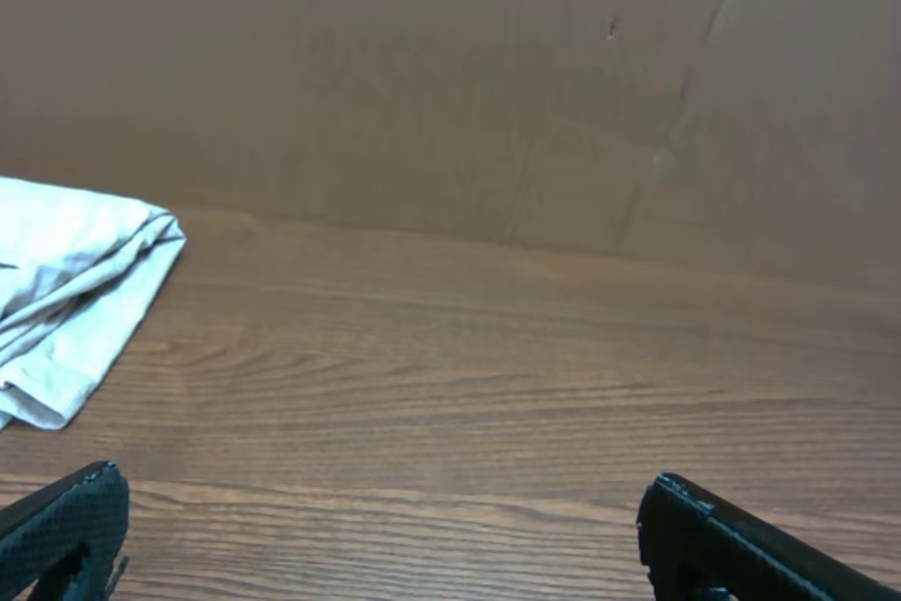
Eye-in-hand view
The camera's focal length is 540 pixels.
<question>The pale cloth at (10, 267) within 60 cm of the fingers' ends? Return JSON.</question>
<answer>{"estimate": true}</answer>
